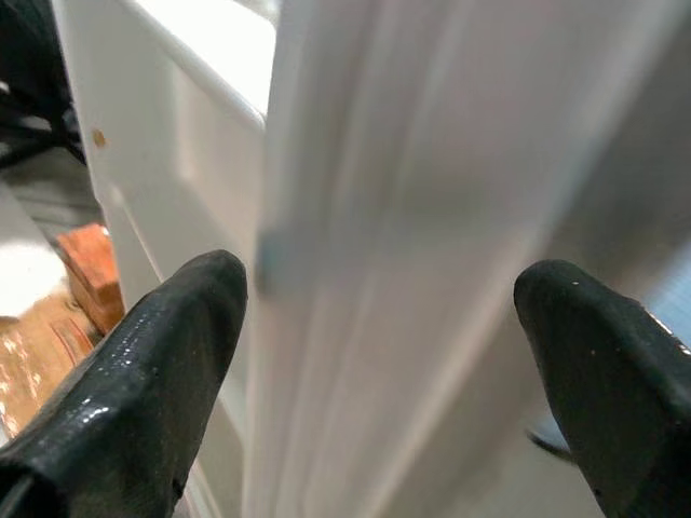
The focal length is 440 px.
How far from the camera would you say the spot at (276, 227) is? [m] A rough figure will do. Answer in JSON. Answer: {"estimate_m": 0.12}
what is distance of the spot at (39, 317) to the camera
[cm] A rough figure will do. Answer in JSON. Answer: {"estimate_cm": 95}
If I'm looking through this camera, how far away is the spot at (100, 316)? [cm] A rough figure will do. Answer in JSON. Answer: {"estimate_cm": 87}
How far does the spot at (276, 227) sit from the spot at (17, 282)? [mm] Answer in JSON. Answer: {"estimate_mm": 1180}
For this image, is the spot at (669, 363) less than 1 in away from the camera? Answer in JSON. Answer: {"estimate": false}
